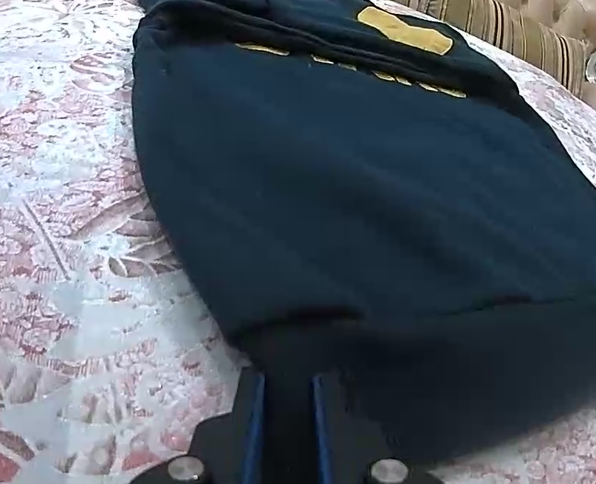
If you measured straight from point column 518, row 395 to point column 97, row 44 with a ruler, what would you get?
299 mm
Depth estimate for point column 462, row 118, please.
320 mm, roughly.
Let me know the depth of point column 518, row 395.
It's about 148 mm away.
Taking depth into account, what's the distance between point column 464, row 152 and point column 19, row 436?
Approximately 279 mm.
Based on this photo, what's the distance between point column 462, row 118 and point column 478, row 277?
Around 182 mm, point to point.
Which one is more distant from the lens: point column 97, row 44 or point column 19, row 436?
Farther: point column 97, row 44
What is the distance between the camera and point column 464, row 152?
About 277 mm from the camera.
